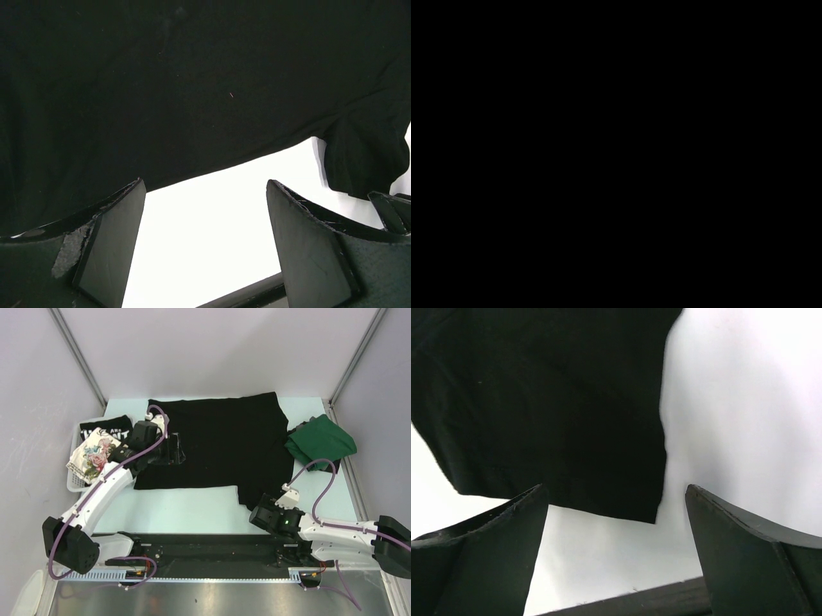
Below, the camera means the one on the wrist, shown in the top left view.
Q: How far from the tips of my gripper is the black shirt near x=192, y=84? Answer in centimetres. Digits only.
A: 21.0
